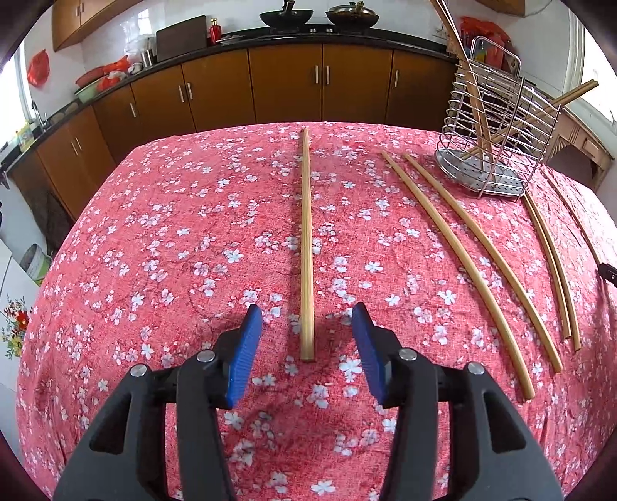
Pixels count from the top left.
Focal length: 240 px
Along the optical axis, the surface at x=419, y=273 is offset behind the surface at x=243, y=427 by 5 centimetres.
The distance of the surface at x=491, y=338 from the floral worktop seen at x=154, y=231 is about 26 centimetres.
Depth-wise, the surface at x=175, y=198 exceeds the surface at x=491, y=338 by 9 centimetres.
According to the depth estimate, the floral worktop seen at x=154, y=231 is 17 centimetres from the camera.
